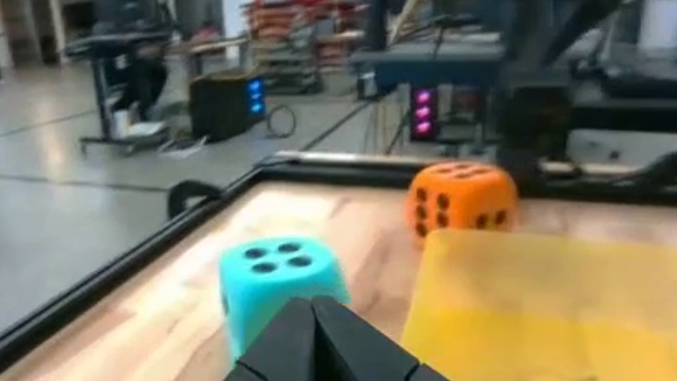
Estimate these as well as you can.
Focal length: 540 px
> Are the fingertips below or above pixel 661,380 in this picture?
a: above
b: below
a
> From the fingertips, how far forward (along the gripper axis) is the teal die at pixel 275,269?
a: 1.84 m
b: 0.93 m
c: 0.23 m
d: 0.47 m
c
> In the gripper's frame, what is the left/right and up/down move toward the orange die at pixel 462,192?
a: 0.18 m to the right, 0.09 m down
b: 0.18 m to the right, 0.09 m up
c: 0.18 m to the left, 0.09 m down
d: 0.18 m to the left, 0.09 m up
a
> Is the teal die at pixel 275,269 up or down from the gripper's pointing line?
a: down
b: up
a
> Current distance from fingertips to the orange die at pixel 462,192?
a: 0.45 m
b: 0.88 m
a
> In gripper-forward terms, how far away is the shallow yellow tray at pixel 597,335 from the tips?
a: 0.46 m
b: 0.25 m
b
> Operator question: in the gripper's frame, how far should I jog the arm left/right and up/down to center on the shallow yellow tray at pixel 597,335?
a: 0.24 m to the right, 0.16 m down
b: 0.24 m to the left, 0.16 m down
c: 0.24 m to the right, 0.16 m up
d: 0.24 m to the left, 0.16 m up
a
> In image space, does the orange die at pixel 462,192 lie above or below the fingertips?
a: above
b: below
a
